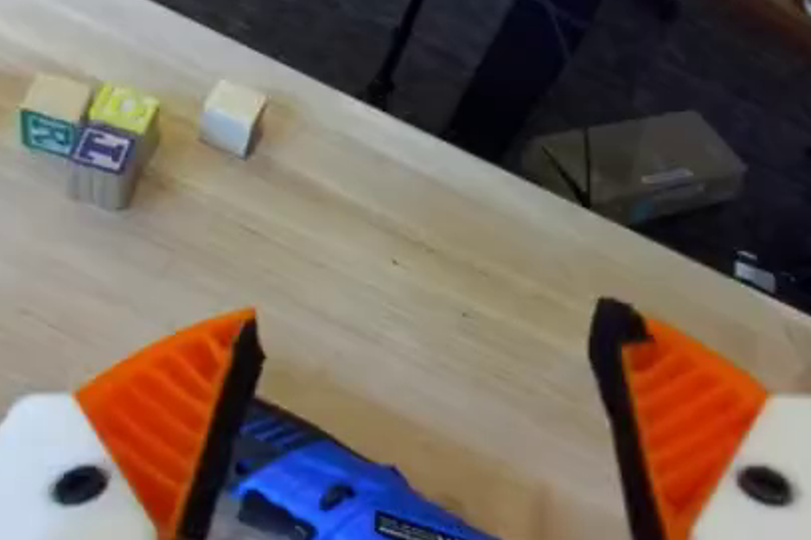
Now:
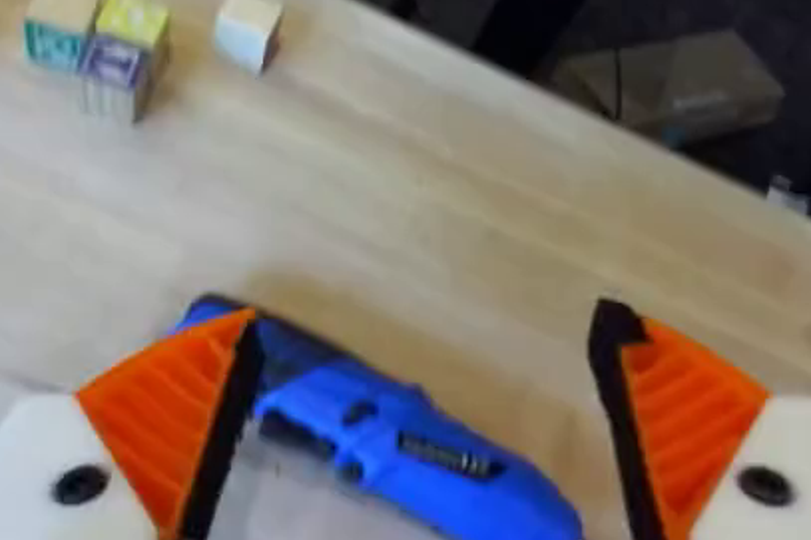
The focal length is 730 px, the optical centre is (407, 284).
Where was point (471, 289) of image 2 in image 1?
[446, 369]
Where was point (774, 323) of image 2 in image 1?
hidden
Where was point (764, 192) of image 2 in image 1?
[730, 266]
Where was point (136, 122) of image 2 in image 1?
[123, 208]
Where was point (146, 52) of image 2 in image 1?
[135, 139]
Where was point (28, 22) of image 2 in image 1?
[24, 112]
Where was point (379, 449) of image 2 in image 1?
[357, 531]
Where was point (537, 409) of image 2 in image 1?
[511, 487]
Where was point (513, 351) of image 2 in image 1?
[487, 430]
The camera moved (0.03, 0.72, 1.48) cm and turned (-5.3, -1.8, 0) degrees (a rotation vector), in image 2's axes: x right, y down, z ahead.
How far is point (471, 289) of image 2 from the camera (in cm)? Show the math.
In image 1: (446, 369)
Lens distortion: small
Corrected for the turn = (446, 369) rotated by (5.3, 1.8, 0) degrees = (469, 301)
Shift in y = 301 - 289 = 12 px
Pixels from centre = 301 - 284 = 17 px
Depth = (focal length × move down - pixels from centre × move ahead) / shift = (730 × 0.72 - 17 × 1.48) / 12 = (525.6 - 25.16) / 12 = 500.44 / 12 = 41.7 cm
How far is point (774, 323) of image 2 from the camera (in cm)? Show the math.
In image 1: hidden, so can't triangulate
Depth ≈ 48.0 cm
